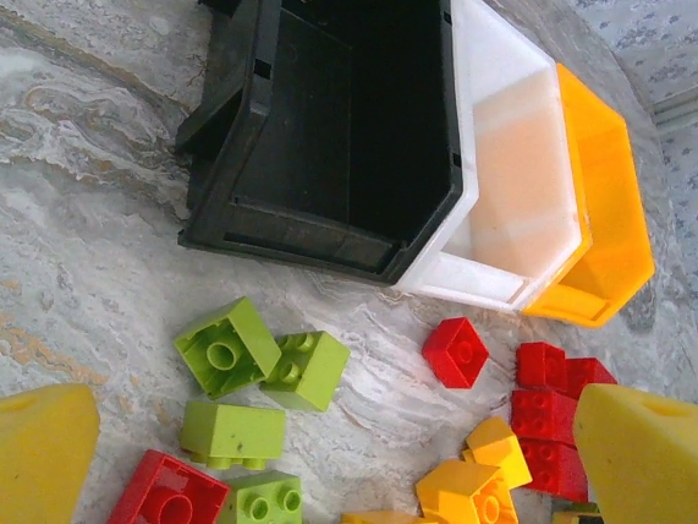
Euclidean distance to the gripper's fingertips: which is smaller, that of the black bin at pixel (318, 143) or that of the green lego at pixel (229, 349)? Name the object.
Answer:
the green lego
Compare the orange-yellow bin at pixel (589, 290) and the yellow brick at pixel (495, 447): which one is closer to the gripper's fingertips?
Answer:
the yellow brick
